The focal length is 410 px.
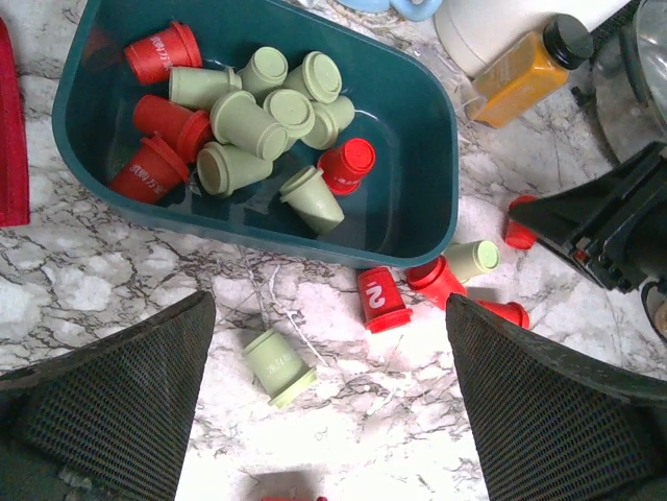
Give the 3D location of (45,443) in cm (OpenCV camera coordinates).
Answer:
(-4.4, 2.9, 6.2)

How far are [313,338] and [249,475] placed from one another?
0.307 feet

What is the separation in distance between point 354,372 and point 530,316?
18.9 cm

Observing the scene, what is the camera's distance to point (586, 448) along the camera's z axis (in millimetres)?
68

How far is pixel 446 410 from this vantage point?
0.316m

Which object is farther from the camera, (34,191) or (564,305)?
(564,305)

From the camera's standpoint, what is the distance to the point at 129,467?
0.290 ft

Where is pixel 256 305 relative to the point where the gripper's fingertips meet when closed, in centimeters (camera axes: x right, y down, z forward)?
(-4.6, 1.8, 12.8)

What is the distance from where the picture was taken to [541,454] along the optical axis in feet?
0.272

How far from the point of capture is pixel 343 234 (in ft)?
1.032

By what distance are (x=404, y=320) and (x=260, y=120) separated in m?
0.164

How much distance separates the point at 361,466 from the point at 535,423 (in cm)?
22.5

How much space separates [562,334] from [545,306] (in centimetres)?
3.2

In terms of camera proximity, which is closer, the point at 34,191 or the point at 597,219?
the point at 34,191

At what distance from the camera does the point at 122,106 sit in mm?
271

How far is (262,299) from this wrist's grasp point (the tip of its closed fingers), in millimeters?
139

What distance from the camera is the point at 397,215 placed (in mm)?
330

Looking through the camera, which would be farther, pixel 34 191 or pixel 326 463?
pixel 326 463

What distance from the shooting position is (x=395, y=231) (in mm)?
326

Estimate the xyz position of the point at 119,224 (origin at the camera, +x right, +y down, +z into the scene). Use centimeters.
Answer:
(-13.5, -1.7, 25.6)

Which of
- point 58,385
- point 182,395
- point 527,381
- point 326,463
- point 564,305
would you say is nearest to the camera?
point 58,385

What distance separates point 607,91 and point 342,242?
0.383 m

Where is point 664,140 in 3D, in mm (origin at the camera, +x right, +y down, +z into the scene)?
(342, -115, 417)

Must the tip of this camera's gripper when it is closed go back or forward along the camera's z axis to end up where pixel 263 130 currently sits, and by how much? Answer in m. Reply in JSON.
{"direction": "forward", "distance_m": 0.103}

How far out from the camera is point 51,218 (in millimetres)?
242

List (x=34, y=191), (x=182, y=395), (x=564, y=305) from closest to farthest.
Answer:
(x=182, y=395) → (x=34, y=191) → (x=564, y=305)

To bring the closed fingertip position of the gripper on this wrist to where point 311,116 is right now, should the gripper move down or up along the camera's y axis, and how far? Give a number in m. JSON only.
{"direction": "up", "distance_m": 0.111}
